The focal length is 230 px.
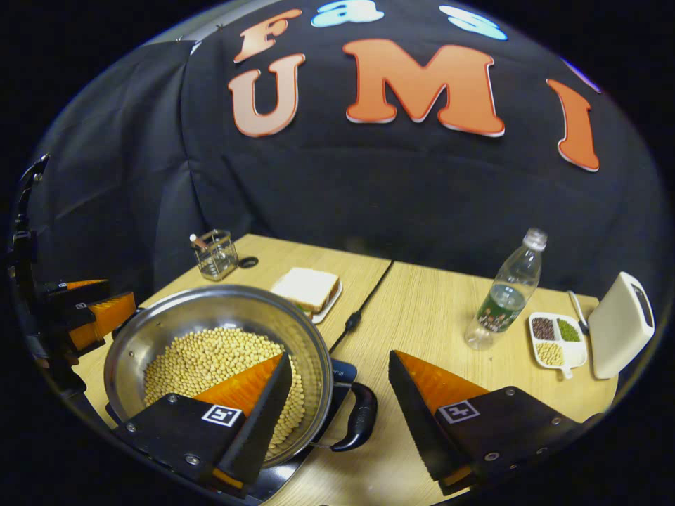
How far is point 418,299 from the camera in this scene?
43.7 centimetres

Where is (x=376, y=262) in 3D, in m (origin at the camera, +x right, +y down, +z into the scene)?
(0.098, 0.027, 0.561)

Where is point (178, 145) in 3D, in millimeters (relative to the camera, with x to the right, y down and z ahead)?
(-605, -471, 610)

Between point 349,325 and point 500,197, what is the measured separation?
1.505ft

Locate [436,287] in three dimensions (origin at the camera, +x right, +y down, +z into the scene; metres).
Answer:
(0.223, 0.086, 0.467)

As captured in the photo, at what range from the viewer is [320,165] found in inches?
21.74

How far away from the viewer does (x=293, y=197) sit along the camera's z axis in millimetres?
643

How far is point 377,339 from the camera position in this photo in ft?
1.165

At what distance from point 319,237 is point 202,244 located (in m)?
0.355

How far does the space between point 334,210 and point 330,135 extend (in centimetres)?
23.2

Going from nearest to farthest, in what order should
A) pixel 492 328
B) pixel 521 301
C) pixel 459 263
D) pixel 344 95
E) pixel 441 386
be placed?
pixel 441 386, pixel 521 301, pixel 492 328, pixel 344 95, pixel 459 263

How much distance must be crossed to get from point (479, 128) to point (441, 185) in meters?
0.183

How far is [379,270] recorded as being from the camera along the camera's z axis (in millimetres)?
528

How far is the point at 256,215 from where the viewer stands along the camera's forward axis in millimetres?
741

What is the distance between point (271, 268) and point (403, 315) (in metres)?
0.340

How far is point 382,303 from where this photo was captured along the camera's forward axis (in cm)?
43.2

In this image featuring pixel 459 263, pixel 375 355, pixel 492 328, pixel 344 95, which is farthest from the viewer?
pixel 459 263

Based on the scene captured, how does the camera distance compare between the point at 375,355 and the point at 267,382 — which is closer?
the point at 267,382

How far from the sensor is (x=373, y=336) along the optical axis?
1.179 feet

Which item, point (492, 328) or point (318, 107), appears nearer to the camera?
point (492, 328)

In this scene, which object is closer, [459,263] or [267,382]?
[267,382]

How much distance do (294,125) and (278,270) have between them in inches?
17.19

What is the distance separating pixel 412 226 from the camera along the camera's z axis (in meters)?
0.549
